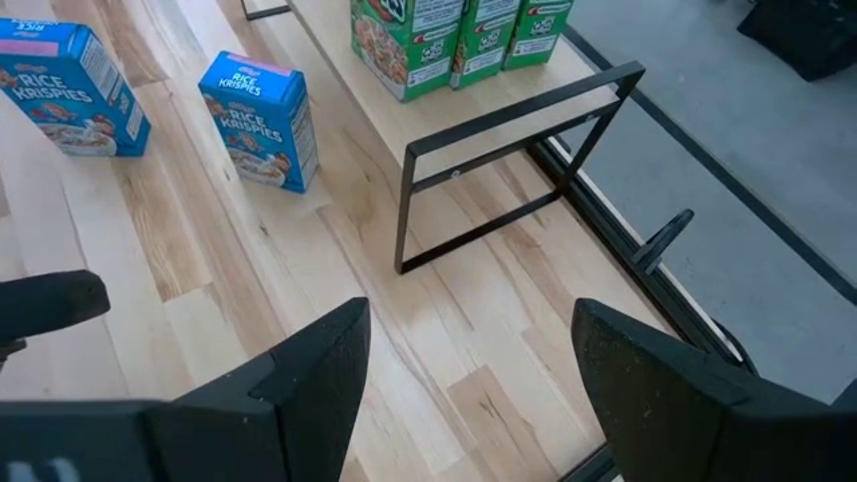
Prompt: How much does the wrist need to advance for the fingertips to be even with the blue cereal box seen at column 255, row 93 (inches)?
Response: 10.3

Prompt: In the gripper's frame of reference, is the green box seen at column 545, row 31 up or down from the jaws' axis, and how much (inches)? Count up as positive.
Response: 3.6

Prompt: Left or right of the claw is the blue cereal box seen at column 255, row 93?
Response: left

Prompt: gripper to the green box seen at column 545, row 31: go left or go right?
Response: right

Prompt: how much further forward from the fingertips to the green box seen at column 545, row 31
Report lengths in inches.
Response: 10.4

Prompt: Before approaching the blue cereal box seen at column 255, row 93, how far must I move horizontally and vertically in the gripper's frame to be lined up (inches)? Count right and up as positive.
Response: [-6.0, 1.9]

